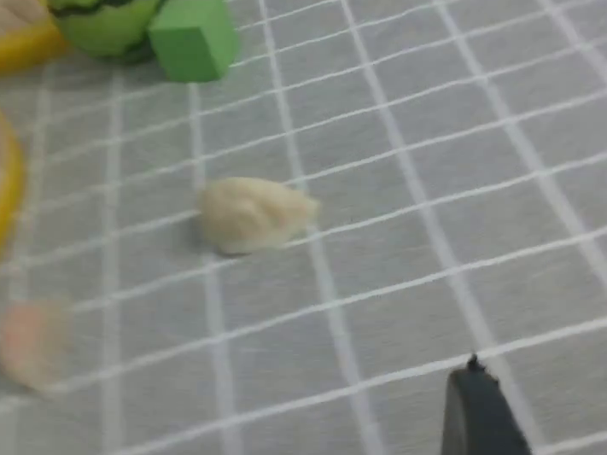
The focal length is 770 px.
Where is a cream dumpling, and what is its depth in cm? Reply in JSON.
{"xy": [255, 214], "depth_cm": 32.3}
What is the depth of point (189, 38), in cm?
42.0
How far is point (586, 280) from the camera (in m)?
0.267
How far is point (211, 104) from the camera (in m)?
0.419
